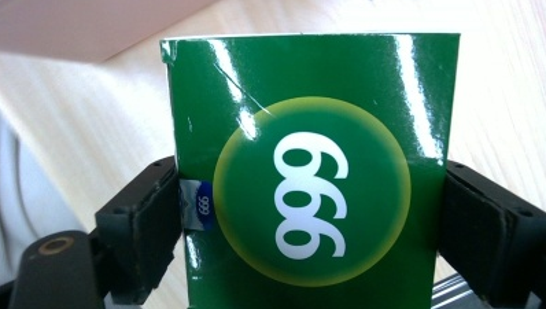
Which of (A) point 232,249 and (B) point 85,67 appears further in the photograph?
(B) point 85,67

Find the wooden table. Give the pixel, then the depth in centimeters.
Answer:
(89, 125), 24.1 centimeters

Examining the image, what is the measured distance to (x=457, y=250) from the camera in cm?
7.6

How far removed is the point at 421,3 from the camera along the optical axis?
22.7 cm

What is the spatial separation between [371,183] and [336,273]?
0.028 meters

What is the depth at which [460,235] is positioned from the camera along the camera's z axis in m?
0.074

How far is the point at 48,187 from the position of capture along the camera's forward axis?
0.829 feet

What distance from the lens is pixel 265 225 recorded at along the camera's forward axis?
0.271 ft

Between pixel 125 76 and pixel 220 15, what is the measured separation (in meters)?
0.088

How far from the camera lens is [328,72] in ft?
0.241

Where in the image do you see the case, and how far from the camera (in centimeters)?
(89, 21), 15.6 centimeters

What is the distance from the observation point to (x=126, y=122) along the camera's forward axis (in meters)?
0.241

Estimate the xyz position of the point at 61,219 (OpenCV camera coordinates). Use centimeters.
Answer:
(-18.3, 5.6, 25.8)

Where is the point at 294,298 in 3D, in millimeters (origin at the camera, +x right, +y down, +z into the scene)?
(6, 42, 87)

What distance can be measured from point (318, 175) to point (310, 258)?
2.4 centimetres

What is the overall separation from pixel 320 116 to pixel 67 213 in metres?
0.268

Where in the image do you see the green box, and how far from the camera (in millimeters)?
(309, 111), 76 millimeters

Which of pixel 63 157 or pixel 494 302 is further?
pixel 63 157

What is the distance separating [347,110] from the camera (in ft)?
0.247

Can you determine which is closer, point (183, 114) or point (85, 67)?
point (183, 114)
